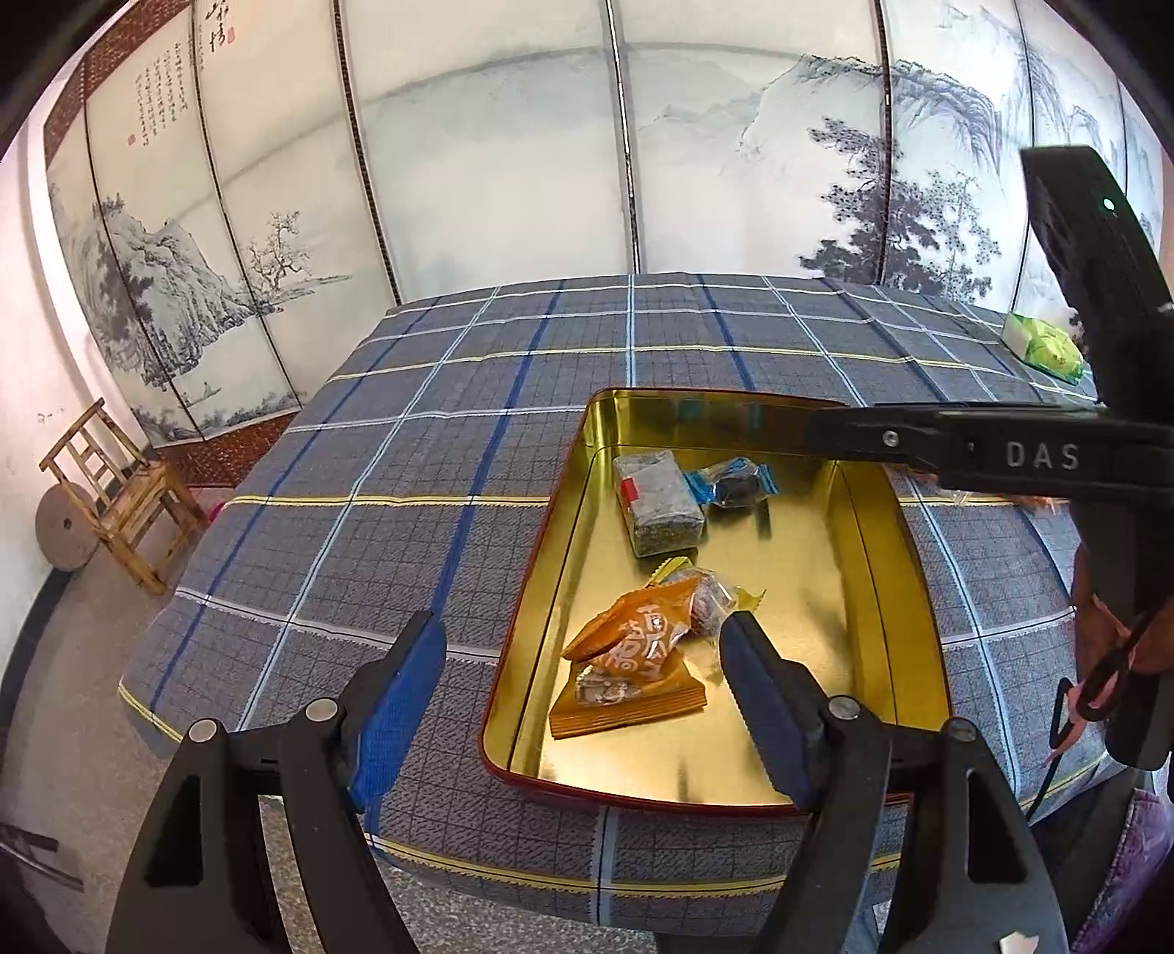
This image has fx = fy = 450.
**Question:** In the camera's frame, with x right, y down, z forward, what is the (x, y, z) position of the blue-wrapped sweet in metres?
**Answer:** (0.088, -0.008, 0.253)

